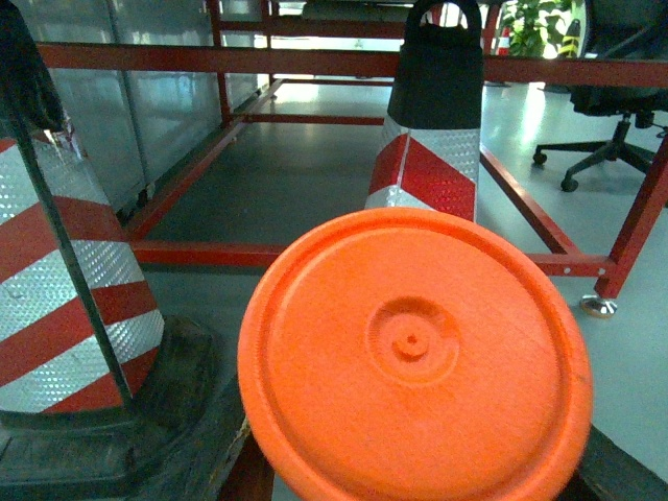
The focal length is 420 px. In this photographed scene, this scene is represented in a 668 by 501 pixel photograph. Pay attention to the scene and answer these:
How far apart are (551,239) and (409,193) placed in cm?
69.7

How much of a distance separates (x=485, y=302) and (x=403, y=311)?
0.013 meters

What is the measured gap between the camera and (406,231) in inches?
2.61

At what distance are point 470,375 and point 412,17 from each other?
1.891 feet

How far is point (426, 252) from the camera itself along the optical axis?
0.065m

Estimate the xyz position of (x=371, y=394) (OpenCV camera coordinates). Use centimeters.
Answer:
(0.4, 2.0, 6.2)

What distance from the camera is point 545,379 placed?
0.200 feet

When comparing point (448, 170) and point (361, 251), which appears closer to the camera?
point (361, 251)

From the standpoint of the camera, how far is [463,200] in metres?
0.570

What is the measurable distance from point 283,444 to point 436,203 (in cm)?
53.2

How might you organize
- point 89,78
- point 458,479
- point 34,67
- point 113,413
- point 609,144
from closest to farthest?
point 458,479, point 34,67, point 113,413, point 89,78, point 609,144

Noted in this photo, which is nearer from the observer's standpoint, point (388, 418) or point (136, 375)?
point (388, 418)

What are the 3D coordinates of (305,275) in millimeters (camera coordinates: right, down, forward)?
(-5, 2, 65)

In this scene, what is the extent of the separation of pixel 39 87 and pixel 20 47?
0.041m

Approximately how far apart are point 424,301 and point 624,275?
43.91 inches

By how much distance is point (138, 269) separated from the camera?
27.55 inches

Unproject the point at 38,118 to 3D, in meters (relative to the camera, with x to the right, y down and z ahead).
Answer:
(-0.348, -0.162, 0.483)

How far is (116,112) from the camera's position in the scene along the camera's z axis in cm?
120.1

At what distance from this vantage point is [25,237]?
1.657 ft

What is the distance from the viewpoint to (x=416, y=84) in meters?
0.507

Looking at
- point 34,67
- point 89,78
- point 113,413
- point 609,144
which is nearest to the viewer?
point 34,67

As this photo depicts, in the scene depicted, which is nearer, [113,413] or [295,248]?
[295,248]

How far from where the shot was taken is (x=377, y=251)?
65 mm
